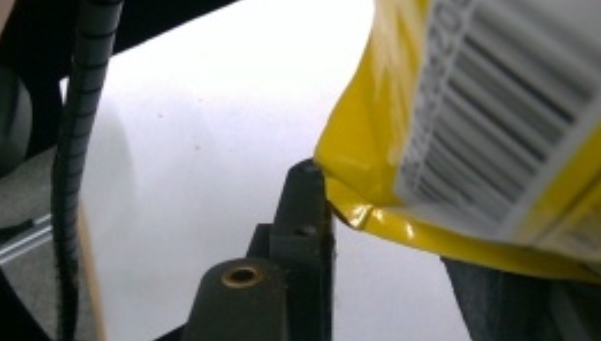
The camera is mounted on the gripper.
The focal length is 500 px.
Comparing how far point (344, 70) and point (236, 199) are from the camera, the farther is point (344, 70).
The distance between the lens and point (344, 263) is twenty-three centimetres.
A straight line from point (88, 215) to point (236, 199) would be nine centimetres long.
The depth of point (88, 215) is twenty-nine centimetres.
The estimated distance from point (344, 70) to point (12, 134) is eighteen centimetres.
